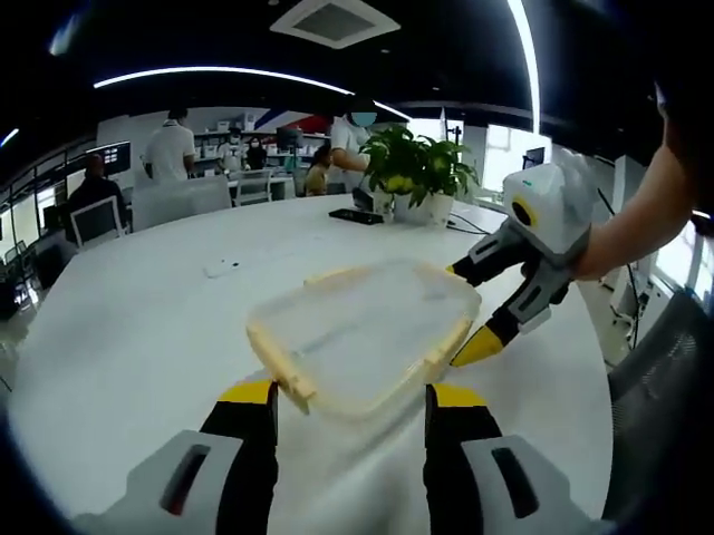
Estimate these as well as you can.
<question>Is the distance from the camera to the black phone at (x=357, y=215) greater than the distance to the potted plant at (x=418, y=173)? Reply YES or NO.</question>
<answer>YES</answer>
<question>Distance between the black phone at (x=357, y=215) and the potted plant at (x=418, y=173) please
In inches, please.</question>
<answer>9.1</answer>
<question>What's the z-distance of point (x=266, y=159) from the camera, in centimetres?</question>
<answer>399.3</answer>
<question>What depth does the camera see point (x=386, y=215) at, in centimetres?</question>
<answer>76.4</answer>
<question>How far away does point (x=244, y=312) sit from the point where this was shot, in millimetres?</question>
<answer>257</answer>
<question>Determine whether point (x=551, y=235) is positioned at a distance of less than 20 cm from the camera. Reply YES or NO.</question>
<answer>YES</answer>
